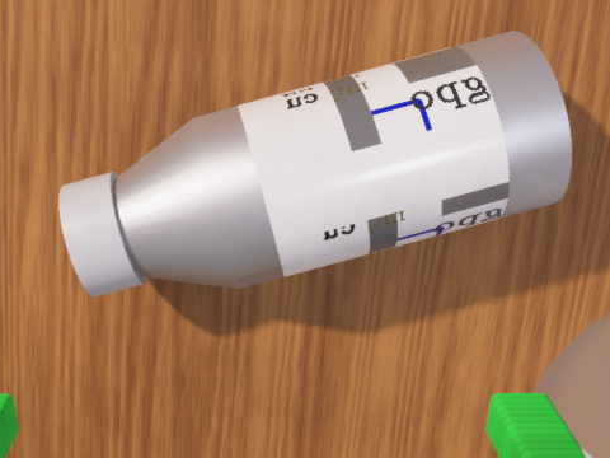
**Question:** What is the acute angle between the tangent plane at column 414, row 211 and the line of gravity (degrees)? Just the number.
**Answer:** 65

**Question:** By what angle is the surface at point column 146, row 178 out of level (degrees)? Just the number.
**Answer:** 55

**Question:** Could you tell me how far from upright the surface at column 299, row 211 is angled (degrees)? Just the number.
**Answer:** 85

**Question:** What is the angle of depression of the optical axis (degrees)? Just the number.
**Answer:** 72

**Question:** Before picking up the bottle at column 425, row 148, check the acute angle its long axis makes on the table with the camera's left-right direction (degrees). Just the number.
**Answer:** 14

